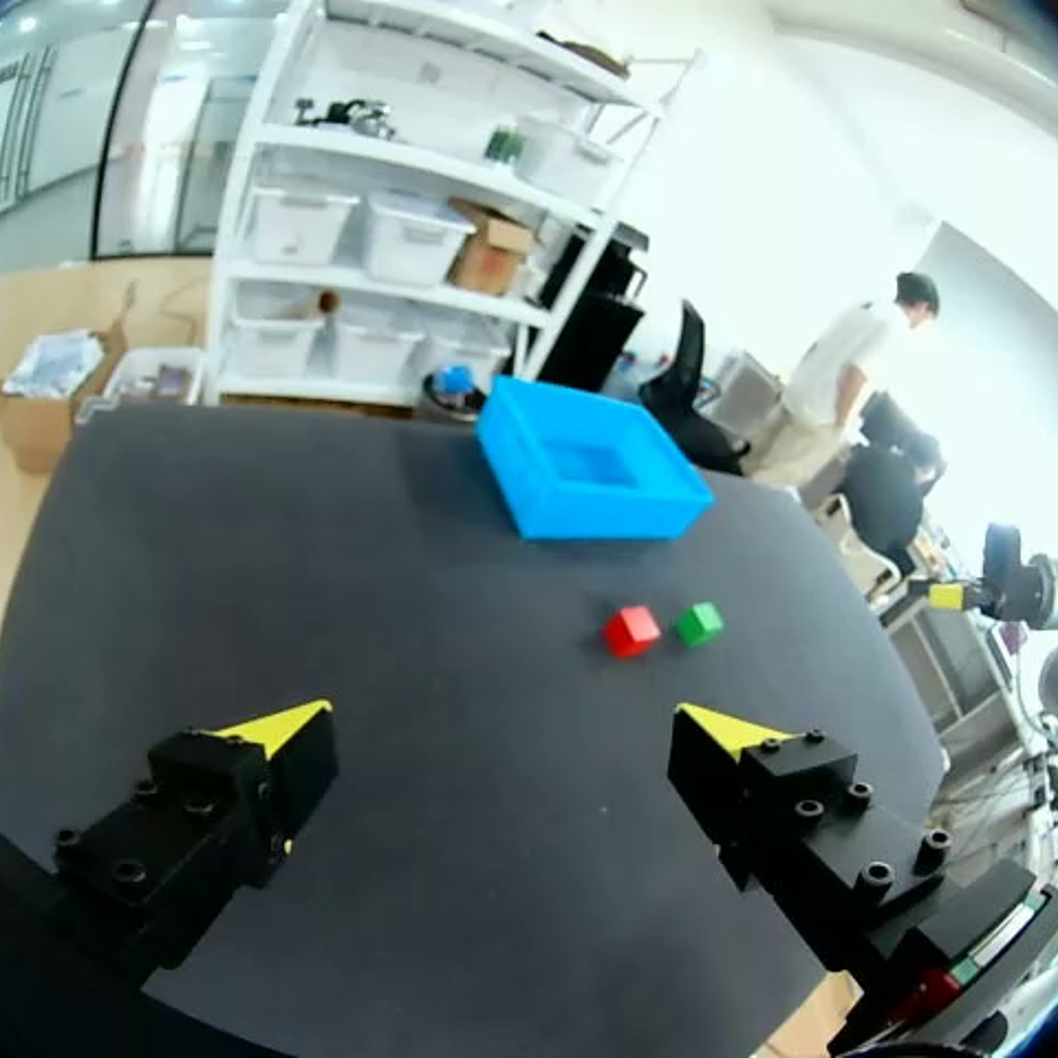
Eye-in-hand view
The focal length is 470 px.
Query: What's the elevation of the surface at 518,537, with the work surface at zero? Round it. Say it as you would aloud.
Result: Zero inches.
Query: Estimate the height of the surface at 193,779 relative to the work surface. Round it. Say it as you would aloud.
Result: Seven inches.
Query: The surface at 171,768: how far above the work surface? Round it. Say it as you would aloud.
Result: Seven inches.
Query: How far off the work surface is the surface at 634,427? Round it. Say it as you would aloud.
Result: Two inches.
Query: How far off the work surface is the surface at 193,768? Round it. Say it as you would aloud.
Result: Seven inches.
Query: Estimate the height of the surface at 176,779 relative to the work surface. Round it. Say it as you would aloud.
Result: Seven inches.
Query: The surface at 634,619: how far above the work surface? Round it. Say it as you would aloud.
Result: One inch.
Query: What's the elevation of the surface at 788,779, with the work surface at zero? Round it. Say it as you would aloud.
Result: Nine inches.
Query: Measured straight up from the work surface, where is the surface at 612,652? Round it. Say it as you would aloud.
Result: Zero inches.
